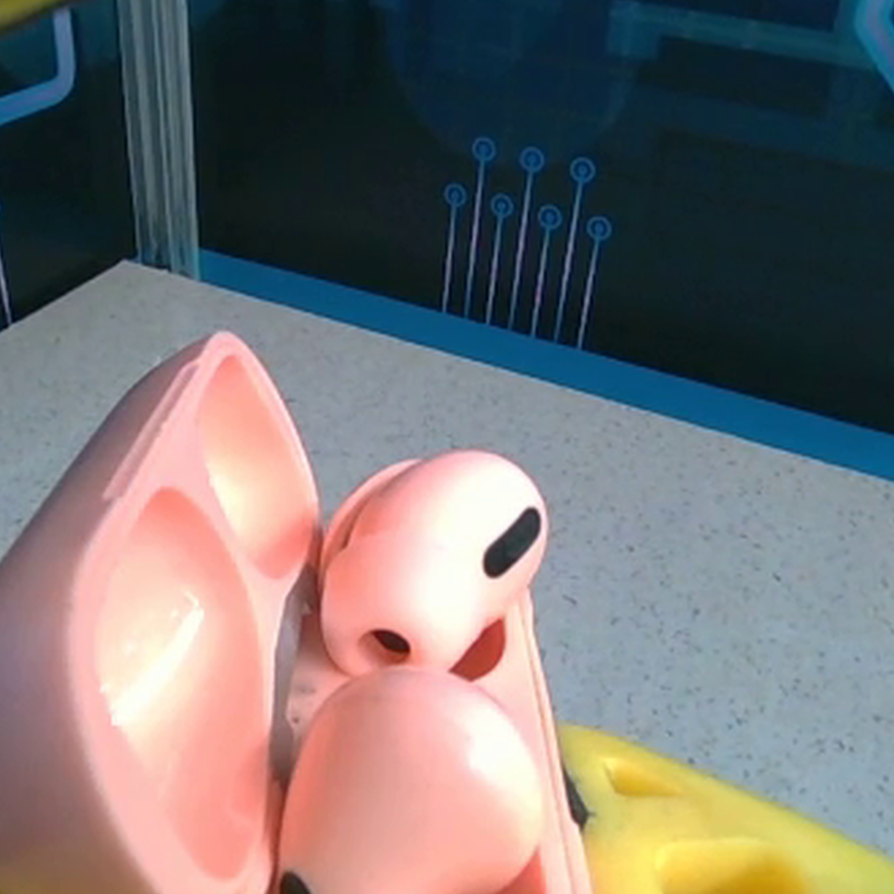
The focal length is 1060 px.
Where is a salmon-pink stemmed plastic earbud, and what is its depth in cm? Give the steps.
Position in the image: (417, 802)
Edges: (283, 813), (531, 858)
Size in the image = √((531 − 283)² + (858 − 813)²) = 252 px
True size ≈ 1.4 cm
Distance = focal length × true size / size in the image = 1060 × 1.4 / 252 = 5.9 cm
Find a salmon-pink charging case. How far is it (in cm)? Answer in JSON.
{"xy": [205, 561], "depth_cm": 6.8}
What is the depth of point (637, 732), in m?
0.48
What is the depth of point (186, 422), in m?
0.07
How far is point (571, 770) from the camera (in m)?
0.08
